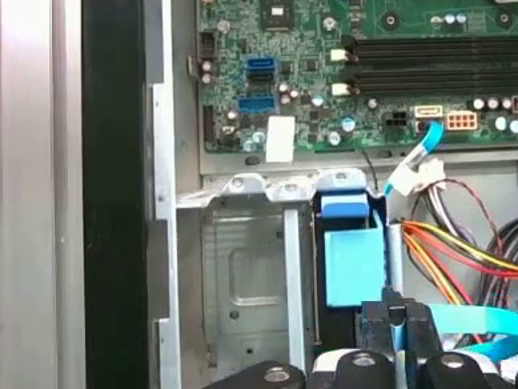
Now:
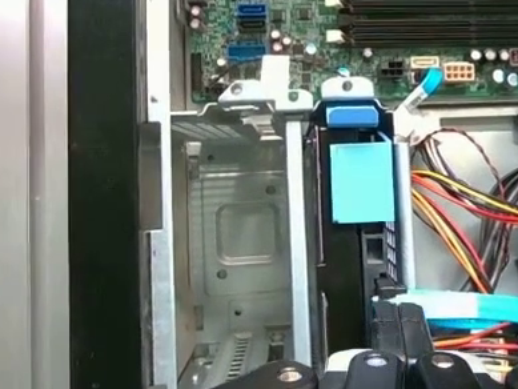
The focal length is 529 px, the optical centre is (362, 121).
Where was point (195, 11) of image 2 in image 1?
[206, 66]
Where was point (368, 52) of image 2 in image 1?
[372, 103]
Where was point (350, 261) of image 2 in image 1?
[344, 340]
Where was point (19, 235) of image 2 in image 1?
[45, 276]
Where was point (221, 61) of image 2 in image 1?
[232, 114]
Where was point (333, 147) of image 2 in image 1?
[328, 234]
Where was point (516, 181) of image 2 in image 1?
[514, 233]
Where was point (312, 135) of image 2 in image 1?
[308, 218]
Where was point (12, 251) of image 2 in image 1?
[39, 291]
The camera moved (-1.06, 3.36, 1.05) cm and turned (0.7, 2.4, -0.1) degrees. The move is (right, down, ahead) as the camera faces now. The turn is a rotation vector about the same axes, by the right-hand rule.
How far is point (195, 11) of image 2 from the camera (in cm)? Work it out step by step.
Match in image 1: (206, 66)
Lens distortion: small
Without the rotation = (206, 66) rotated by (-0.7, -2.4, 0.1) degrees = (182, 72)
Shift in y = 72 - 11 = 61 px
Pixels from centre = 72 - 121 = -49 px
Depth = (focal length * move down - pixels from centre * move ahead) / shift = (529 * 3.36 - (-49) * 1.05) / 61 = (1777.44 - (-51.45)) / 61 = 1828.89 / 61 = 30.0 cm
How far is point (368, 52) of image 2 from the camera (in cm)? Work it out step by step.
Match in image 1: (372, 103)
Lens distortion: small
Without the rotation = (372, 103) rotated by (-0.7, -2.4, 0.1) degrees = (350, 109)
Shift in y = 109 - 52 = 57 px
Pixels from centre = 109 - 121 = -12 px
Depth = (focal length * move down - pixels from centre * move ahead) / shift = (529 * 3.36 - (-12) * 1.05) / 57 = (1777.44 - (-12.6)) / 57 = 1790.04 / 57 = 31.4 cm
